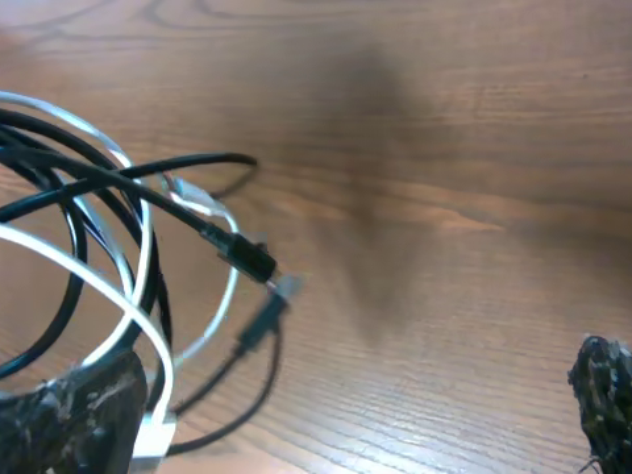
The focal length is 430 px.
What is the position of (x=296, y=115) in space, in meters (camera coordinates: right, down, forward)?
(-0.016, -0.108, 0.381)

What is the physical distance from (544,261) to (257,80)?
0.305 m

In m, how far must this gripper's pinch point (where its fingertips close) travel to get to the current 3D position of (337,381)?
0.209

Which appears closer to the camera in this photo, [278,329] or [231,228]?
[278,329]

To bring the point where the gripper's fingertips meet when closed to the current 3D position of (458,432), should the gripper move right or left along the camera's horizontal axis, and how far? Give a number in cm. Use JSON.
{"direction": "right", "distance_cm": 7.9}

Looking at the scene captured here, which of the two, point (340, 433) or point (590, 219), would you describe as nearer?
point (590, 219)

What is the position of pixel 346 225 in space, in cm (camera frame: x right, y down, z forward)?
(2.4, -0.9, 32.5)

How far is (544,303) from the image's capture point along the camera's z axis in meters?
0.248

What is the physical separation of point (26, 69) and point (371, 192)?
0.588m

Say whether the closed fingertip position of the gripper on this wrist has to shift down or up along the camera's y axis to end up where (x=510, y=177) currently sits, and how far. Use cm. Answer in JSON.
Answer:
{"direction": "up", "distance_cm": 7.5}

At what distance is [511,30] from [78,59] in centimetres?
53.6

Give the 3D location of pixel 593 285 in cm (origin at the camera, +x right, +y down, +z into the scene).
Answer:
(16.3, 2.8, 23.9)

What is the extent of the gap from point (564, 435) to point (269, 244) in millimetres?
240

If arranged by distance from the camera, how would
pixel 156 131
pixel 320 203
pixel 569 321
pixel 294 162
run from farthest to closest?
1. pixel 156 131
2. pixel 294 162
3. pixel 320 203
4. pixel 569 321

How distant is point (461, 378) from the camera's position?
10.16 inches

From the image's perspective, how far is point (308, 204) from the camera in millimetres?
347

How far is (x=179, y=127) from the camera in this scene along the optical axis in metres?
0.447

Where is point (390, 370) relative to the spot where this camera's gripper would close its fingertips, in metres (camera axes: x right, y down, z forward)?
(0.042, 0.054, 0.185)

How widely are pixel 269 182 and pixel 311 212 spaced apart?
54 mm

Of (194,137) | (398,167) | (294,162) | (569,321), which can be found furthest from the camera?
(194,137)

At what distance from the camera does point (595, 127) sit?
10.36 inches

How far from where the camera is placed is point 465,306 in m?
0.269

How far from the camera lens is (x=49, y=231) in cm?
49.3

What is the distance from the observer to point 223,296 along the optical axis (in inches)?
14.12

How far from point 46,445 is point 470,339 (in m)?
0.240

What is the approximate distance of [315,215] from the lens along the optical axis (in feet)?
1.120

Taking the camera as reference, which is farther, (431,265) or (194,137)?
(194,137)
